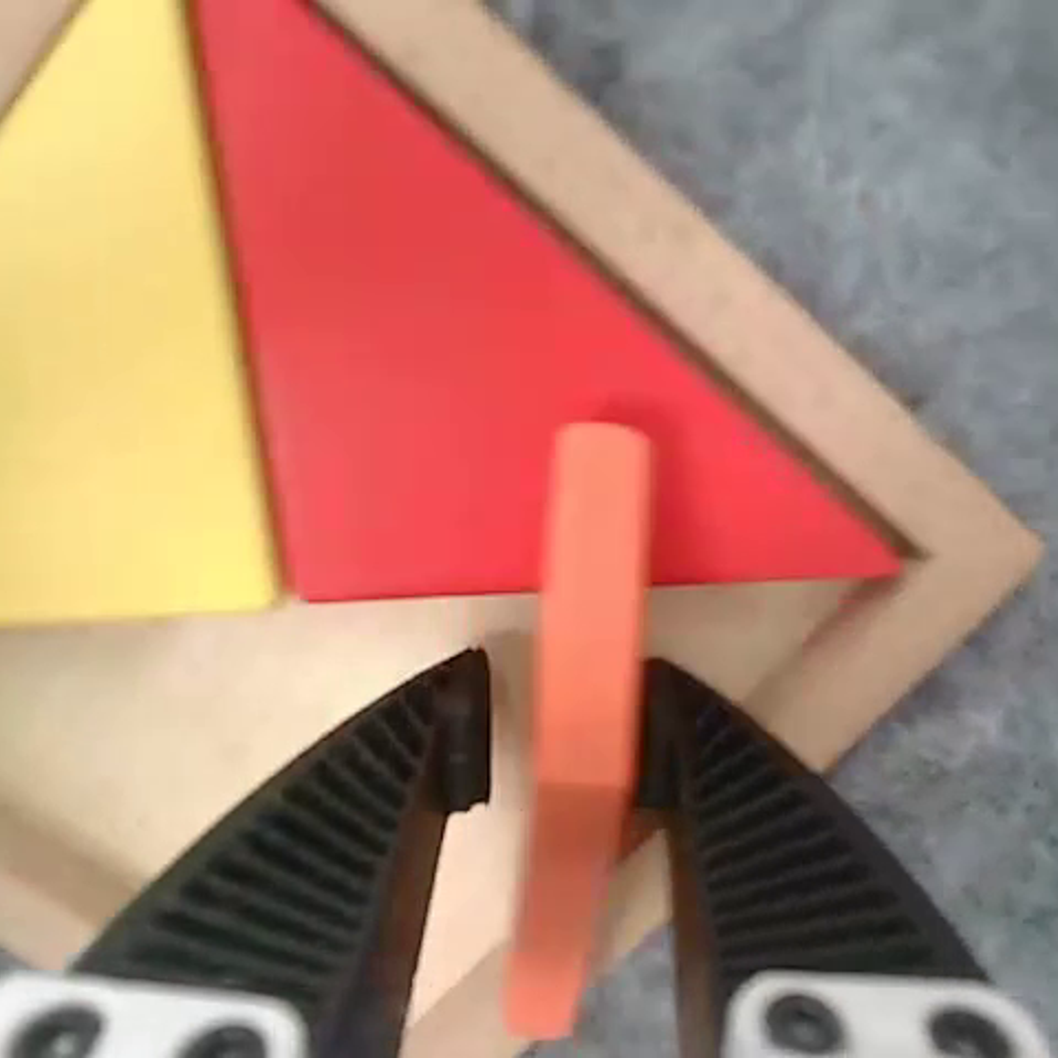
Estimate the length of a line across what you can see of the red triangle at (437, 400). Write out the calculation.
Actual size ~ 4.5 cm
Edges: (285, 560), (576, 254)
Size in pixels = sqrt((576 - 285)**2 + (560 - 254)**2) = 422 px
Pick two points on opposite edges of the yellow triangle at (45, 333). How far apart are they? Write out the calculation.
Actual size ~ 5.4 cm
Edges: (30, 82), (64, 618)
Size in pixels = sqrt((64 - 30)**2 + (618 - 82)**2) = 537 px
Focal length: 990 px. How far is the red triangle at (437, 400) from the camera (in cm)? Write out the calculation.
Depth = focal length * actual size / size in pixels = 990 * 4.5 / 422 = 10.6 cm
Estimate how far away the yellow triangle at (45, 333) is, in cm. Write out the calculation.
Depth = focal length * actual size / size in pixels = 990 * 5.4 / 537 = 10.0 cm
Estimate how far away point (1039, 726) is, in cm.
12.5
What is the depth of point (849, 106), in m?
0.10
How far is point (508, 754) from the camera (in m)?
0.12
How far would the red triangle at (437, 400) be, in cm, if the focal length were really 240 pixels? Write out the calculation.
Depth = focal length * actual size / size in pixels = 240 * 4.5 / 422 = 2.6 cm
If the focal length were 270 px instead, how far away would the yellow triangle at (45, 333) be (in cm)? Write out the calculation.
Depth = focal length * actual size / size in pixels = 270 * 5.4 / 537 = 2.7 cm
